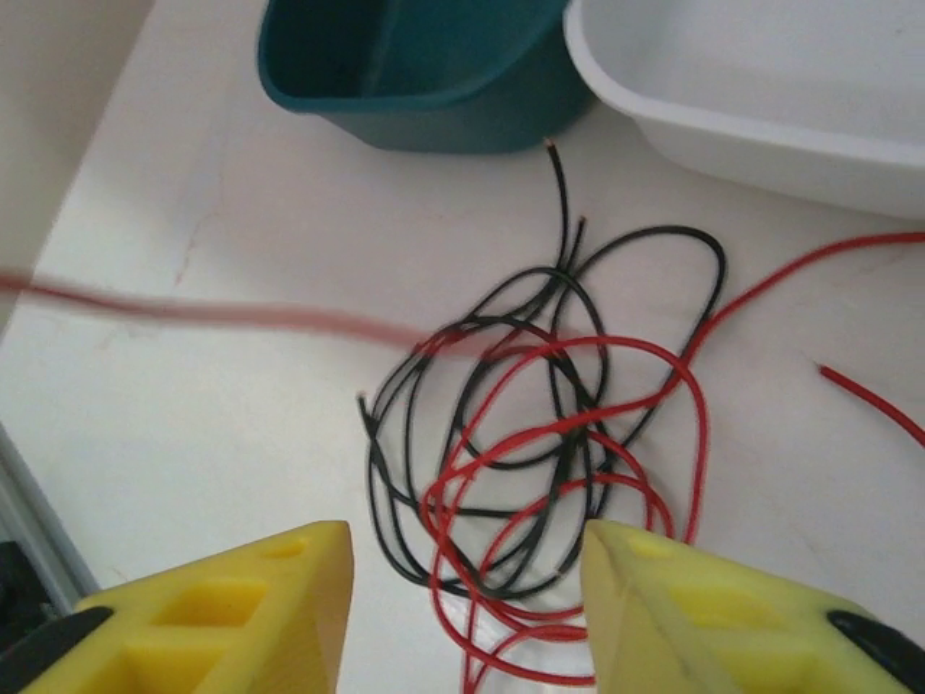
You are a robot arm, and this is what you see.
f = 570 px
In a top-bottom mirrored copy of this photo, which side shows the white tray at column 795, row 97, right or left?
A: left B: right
B: right
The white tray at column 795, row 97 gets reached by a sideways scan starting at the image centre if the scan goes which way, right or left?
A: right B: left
A: right
